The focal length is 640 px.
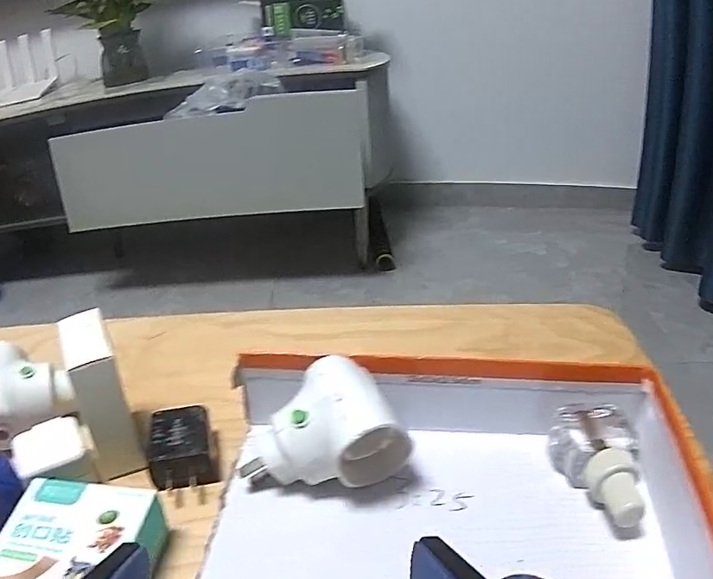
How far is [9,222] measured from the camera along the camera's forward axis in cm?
128.3

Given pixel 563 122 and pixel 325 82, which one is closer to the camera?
pixel 325 82

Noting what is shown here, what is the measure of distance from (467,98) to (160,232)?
829mm

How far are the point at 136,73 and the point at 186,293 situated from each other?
1.607ft

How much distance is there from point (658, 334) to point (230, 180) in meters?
0.84

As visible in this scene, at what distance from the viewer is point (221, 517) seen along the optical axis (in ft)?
0.94

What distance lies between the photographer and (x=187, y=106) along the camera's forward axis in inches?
44.41

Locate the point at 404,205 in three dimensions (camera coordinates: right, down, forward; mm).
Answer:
(125, -220, 1671)

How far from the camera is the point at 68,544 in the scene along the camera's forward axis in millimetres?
235

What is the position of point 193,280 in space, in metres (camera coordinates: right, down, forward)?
(-0.344, -0.023, 1.342)

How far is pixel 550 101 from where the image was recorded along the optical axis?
1.52 meters

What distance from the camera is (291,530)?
0.913 feet

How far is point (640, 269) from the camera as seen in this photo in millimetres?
1371

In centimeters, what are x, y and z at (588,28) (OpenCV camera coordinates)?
(57.3, -65.3, 142.1)

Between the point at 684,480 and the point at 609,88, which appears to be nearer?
the point at 684,480

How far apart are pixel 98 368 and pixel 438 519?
6.88 inches

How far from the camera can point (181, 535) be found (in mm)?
279

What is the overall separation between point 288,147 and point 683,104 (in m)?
0.86

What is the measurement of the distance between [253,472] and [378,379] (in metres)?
0.08

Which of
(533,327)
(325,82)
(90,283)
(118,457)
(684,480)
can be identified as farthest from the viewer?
(90,283)

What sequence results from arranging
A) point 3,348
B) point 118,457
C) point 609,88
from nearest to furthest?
point 118,457
point 3,348
point 609,88

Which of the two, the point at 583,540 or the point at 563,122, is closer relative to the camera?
the point at 583,540

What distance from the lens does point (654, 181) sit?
4.550ft
